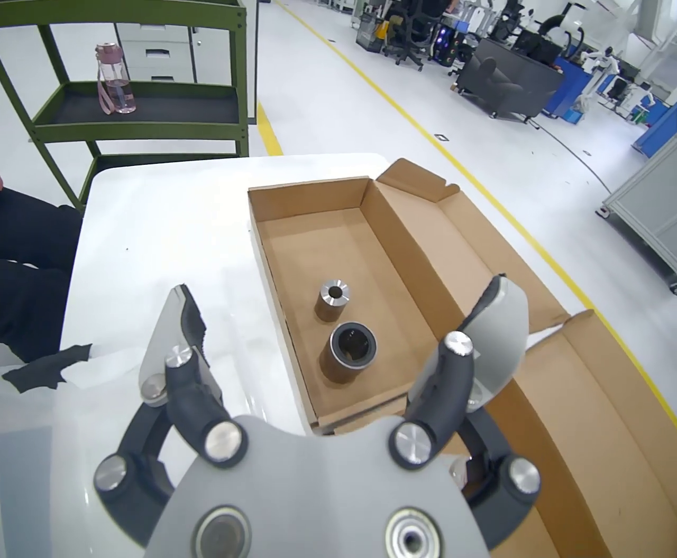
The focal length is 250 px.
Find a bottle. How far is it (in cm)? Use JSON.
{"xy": [116, 98], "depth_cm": 83.6}
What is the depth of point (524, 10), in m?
2.724
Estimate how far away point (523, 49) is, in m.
2.594
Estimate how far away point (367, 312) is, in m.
0.362
